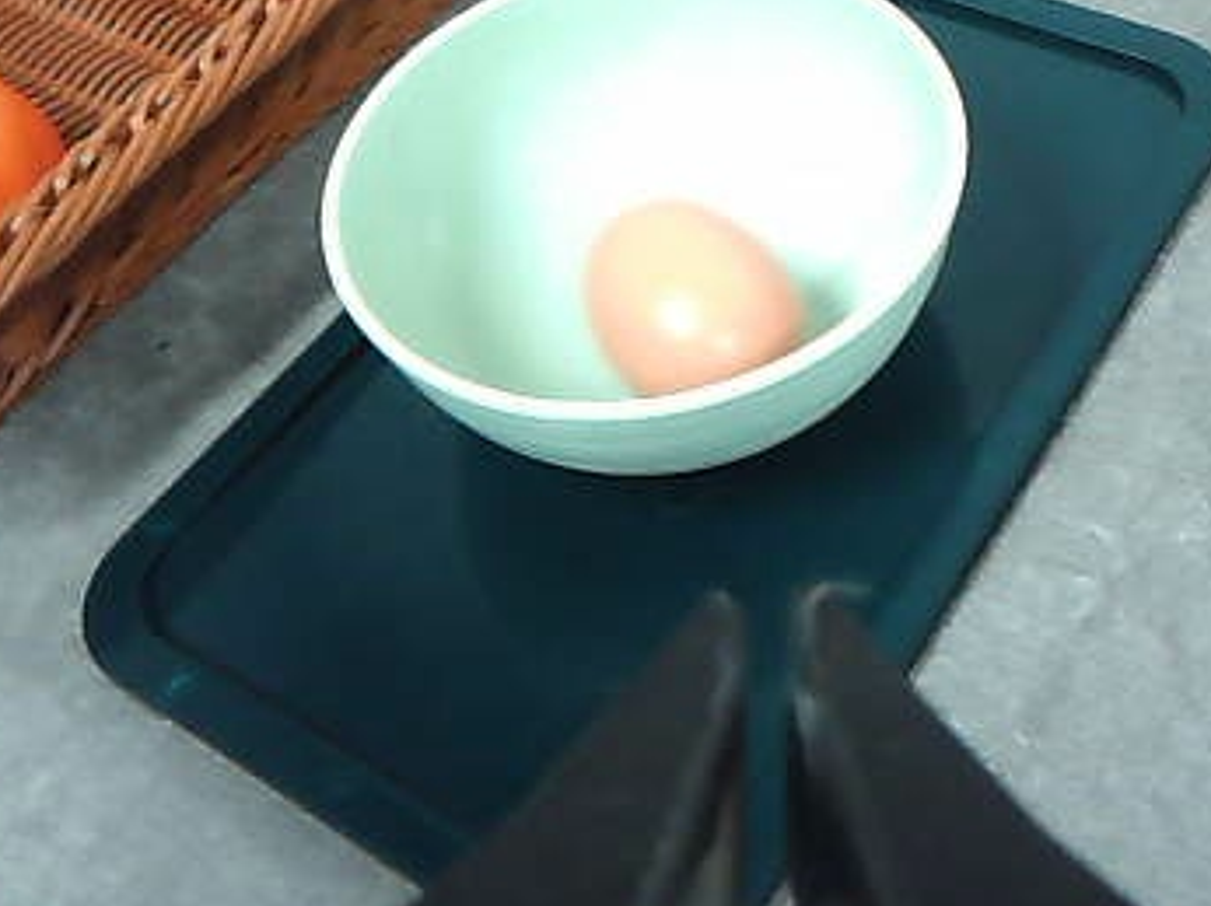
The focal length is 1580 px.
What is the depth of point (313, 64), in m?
0.41
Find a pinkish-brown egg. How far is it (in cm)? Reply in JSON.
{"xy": [698, 306], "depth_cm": 34.4}
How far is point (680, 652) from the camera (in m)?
0.11
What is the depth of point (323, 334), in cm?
38.4
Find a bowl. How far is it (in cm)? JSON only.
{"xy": [743, 82], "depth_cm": 36.9}
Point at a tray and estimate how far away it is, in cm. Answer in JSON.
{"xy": [369, 603], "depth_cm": 33.5}
